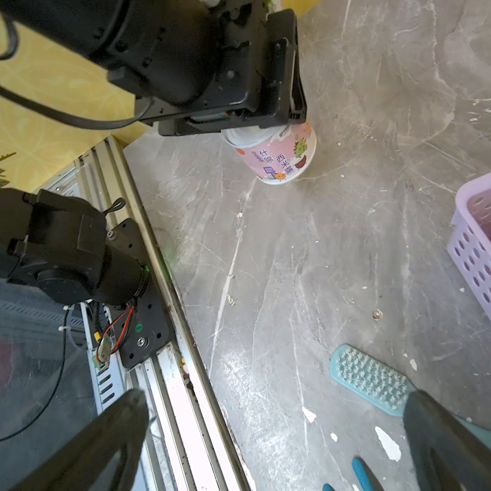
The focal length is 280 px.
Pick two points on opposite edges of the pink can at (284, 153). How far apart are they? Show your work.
Real span ≈ 7.8 cm
Edges: (241, 157), (316, 151)
Apparent span = √((316 − 241)² + (157 − 151)²) = 75 px
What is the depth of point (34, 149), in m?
0.483
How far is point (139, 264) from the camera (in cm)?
36.2
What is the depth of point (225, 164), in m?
0.422
